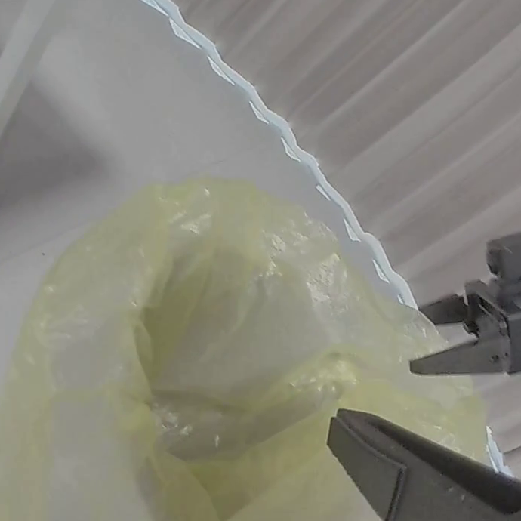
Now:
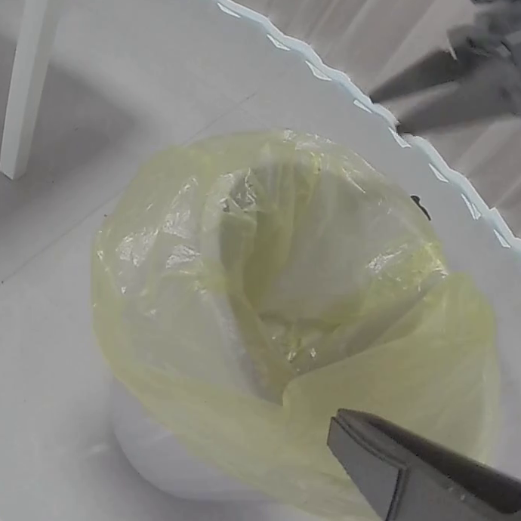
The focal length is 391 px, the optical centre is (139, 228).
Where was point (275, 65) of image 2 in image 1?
[250, 135]
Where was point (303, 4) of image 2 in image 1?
[292, 83]
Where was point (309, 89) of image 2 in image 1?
[276, 166]
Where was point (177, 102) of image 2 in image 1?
[144, 152]
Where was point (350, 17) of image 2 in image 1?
[333, 107]
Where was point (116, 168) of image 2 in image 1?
[67, 206]
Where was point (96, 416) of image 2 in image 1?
out of view
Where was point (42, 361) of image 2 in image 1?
out of view
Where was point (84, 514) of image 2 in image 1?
out of view
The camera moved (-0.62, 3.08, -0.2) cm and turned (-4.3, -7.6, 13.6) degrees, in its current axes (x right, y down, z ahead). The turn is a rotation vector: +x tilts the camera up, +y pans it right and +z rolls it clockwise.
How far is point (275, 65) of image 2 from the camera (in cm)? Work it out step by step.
Match in image 1: (250, 135)
Lens distortion: too large to triangulate
Depth ≈ 109.0 cm
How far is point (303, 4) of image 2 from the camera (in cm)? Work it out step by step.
Match in image 1: (292, 83)
Lens distortion: too large to triangulate
Depth ≈ 117.2 cm
